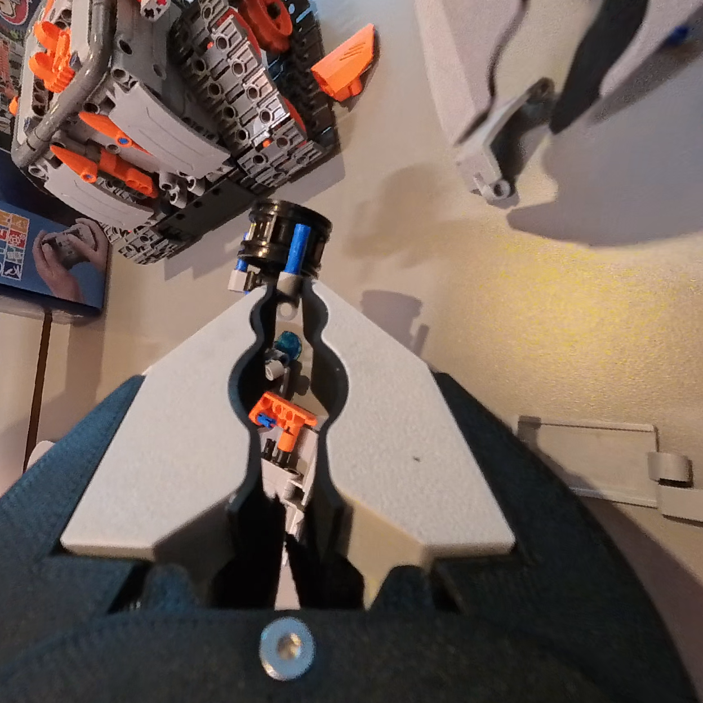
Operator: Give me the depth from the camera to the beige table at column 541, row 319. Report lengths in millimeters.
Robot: Roughly 176 millimeters
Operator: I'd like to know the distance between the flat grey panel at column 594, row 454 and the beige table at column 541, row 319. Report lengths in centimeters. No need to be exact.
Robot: Roughly 5 centimeters
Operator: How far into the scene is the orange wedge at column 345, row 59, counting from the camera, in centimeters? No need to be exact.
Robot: Roughly 23 centimeters
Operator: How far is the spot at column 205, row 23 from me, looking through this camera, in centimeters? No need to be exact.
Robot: Roughly 19 centimeters
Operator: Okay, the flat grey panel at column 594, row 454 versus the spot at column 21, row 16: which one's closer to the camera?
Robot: The flat grey panel at column 594, row 454
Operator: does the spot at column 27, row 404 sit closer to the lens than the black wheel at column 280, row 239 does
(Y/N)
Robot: N
